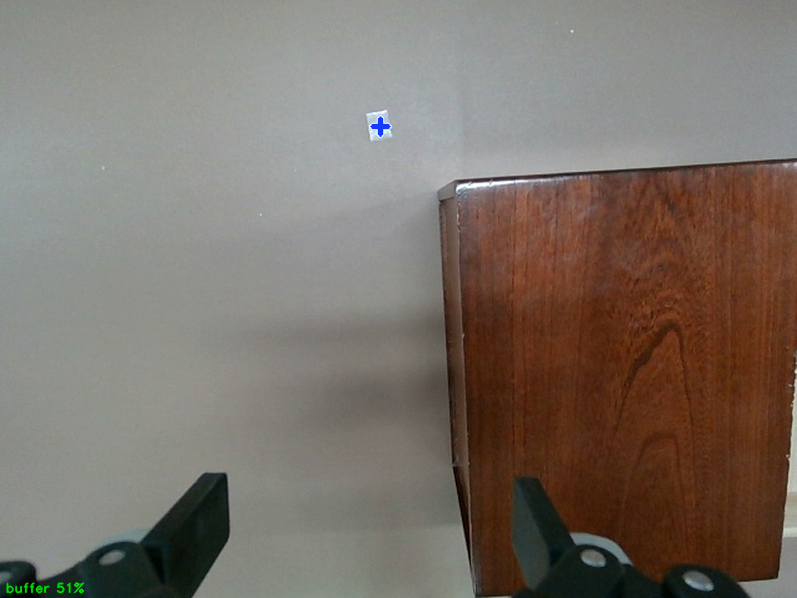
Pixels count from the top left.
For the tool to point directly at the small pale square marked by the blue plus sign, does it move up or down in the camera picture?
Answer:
I'd say up.
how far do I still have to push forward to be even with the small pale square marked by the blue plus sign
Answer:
388 mm in the pointing direction.
